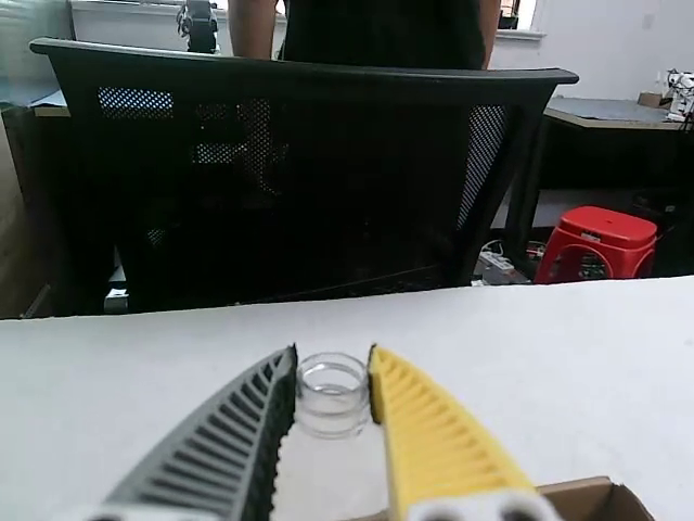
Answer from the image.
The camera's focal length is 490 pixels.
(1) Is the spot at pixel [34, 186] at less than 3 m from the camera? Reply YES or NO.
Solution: YES
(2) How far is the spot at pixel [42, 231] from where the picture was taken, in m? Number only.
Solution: 1.35
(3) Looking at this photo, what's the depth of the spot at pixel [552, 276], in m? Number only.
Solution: 1.72
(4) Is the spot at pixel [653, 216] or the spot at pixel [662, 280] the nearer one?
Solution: spot at pixel [662, 280]
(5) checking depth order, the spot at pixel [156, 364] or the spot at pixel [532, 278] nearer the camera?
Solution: spot at pixel [156, 364]
